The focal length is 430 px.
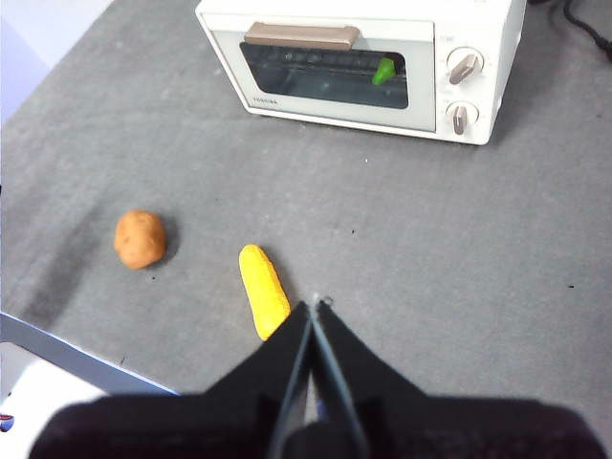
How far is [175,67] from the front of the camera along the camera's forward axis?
82.1cm

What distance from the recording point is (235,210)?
24.25 inches

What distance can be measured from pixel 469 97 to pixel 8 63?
4.906 ft

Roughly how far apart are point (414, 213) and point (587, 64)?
32.9cm

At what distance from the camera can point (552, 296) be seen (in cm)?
45.6

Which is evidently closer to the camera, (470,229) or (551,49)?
(470,229)

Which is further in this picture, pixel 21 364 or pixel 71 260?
pixel 71 260

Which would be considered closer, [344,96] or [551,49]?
[344,96]

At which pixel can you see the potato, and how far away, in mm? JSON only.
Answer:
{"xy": [141, 238], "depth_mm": 564}

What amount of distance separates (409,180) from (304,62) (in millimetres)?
217

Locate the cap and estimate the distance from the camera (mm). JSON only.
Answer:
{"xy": [382, 72], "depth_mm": 522}

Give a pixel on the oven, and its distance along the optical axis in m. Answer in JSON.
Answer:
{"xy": [362, 61], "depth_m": 0.539}

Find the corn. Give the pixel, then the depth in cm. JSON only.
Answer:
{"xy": [263, 289], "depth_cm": 49.6}

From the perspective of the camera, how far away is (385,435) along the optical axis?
5.7cm

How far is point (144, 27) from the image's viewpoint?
36.17 inches

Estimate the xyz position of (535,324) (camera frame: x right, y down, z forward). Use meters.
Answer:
(0.229, 0.099, 0.446)

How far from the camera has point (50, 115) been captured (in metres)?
0.839

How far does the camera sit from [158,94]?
2.597 feet

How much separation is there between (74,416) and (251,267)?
1.521ft

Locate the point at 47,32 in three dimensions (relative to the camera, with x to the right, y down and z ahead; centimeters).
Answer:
(-81.7, -60.0, 132.3)

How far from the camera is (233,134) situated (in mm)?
695
